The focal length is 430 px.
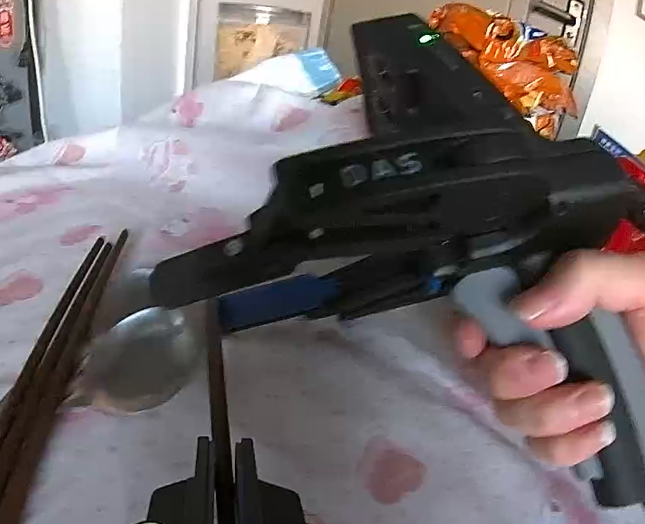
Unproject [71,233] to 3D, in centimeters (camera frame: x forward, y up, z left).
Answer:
(24.5, 2.4, 16.0)

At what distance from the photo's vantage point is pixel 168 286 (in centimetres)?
14.5

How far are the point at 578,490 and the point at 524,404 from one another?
9.6 centimetres

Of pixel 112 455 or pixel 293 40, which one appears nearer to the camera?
pixel 112 455

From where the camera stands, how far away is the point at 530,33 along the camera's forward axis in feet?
1.165

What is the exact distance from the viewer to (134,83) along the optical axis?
2.345 ft

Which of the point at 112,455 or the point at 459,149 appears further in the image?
the point at 112,455

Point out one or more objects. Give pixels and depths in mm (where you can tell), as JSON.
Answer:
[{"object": "dark single chopstick", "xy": [218, 388]}, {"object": "jar", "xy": [260, 40], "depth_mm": 391}]

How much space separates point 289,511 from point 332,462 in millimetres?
83

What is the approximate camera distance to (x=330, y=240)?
123 millimetres

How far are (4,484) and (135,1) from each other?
2.597 feet

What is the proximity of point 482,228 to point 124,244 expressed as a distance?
0.209 m

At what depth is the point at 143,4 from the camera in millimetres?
644

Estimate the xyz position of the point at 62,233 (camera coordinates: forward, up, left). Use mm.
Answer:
(244, 25, 167)

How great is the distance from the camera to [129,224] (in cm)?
26.6

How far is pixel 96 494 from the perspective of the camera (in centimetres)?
11.9

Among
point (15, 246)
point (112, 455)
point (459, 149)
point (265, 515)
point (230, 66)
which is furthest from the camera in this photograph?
point (230, 66)

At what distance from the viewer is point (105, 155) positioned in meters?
0.335
